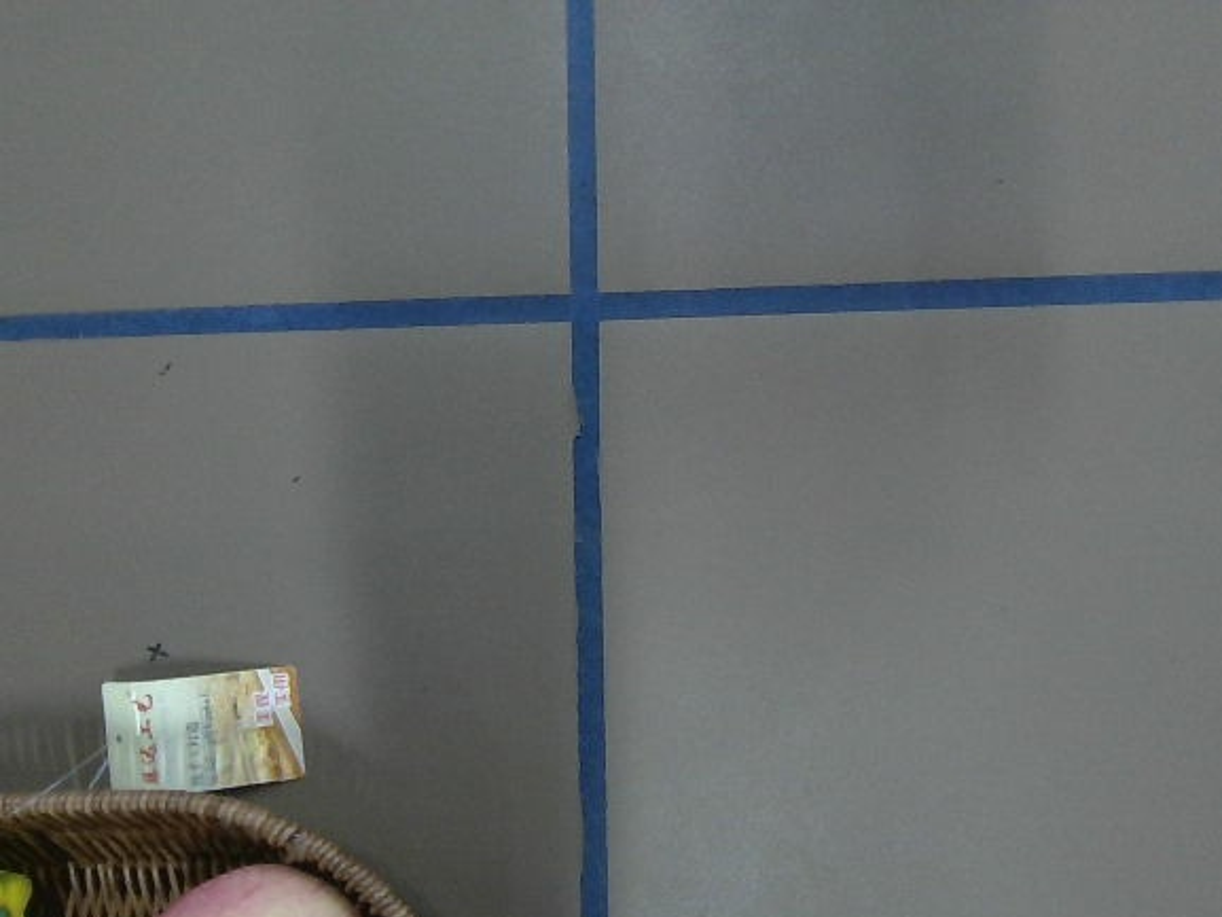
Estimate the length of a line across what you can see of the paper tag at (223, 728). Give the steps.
Real span ≈ 7.1 cm
Edges: (106, 738), (300, 722)
Span in the image = √((300 − 106)² + (738 − 722)²) = 195 px
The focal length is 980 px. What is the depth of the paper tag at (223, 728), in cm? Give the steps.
Depth = focal length × real span ÷ span in the image = 980 × 7.1 ÷ 195 = 35.7 cm
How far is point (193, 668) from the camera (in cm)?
36.9
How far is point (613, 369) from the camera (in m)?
0.35
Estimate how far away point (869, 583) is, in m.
0.35
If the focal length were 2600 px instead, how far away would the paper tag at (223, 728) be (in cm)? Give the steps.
Depth = focal length × real span ÷ span in the image = 2600 × 7.1 ÷ 195 = 94.7 cm
